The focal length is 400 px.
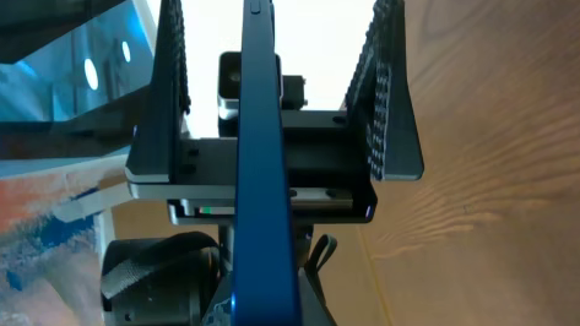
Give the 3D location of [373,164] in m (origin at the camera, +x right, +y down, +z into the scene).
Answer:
(0.037, 0.001, 0.184)

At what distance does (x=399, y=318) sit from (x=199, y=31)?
0.68m

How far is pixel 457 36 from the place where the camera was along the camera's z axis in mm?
478

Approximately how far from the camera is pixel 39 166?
2.890 ft

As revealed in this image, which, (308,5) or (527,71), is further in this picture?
(308,5)

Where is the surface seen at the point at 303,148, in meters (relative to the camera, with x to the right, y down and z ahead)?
(0.007, -0.007, 0.211)

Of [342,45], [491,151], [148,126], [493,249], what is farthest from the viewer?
[342,45]

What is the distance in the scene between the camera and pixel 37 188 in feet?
2.85

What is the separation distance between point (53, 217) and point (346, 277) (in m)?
0.69

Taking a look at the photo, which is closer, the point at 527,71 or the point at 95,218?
the point at 527,71

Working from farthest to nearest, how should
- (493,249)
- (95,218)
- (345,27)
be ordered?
1. (95,218)
2. (345,27)
3. (493,249)

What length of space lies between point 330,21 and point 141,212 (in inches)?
25.49

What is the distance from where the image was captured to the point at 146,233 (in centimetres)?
94.1

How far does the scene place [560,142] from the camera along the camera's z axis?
37.6 centimetres

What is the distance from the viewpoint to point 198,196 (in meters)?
0.17

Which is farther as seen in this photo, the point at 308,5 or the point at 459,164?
the point at 308,5

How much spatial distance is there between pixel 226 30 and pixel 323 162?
17.64 inches

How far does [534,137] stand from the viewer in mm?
404

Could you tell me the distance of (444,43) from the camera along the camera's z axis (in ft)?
1.66

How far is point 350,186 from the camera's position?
0.20 metres

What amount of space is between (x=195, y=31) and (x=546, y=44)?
1.428 ft

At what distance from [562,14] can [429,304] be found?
1.654 feet

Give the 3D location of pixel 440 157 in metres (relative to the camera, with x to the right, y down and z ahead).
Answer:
(0.207, -0.008, 0.570)
